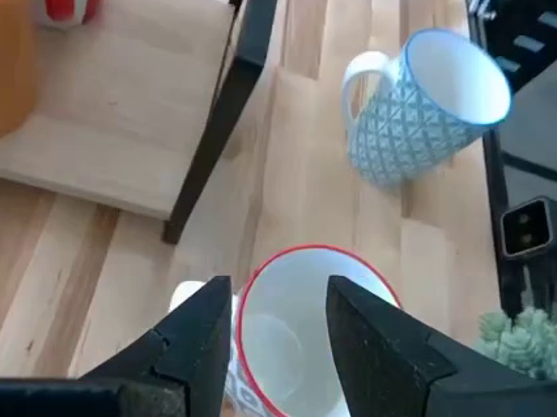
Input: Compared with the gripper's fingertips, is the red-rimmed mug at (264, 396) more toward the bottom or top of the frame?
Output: The red-rimmed mug at (264, 396) is nearer the bottom of the frame than the gripper's fingertips.
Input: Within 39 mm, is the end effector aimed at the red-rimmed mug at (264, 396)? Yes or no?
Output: No.
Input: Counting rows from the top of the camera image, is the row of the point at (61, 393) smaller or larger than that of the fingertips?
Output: The row number is larger for the point at (61, 393).
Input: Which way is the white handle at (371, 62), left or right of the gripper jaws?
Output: Relative to the end effector, the white handle at (371, 62) falls on the right.
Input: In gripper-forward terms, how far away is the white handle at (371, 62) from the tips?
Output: Looking down the gripper's axis, the fingertips are behind the white handle at (371, 62) by 21.6 cm.
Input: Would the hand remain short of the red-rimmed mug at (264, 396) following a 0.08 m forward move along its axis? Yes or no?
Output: No.
